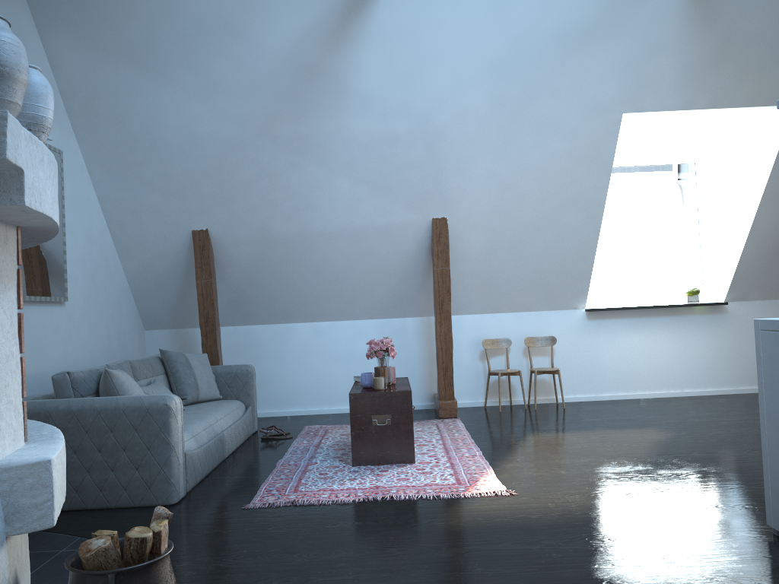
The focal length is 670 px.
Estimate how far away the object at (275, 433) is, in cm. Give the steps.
Edges: (259, 432), (290, 432)
Real span ≈ 25.9 cm
Span in pixels = 290 - 259 = 31 px
Depth = focal length * real span / span in pixels = 670 * 25.9 / 31 = 559.8 cm
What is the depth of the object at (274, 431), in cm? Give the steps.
Edges: (262, 436), (290, 434)
Real span ≈ 24.2 cm
Span in pixels = sqrt((290 - 262)^2 + (436 - 434)^2) = 28 px
Depth = focal length * real span / span in pixels = 670 * 24.2 / 28 = 579.1 cm
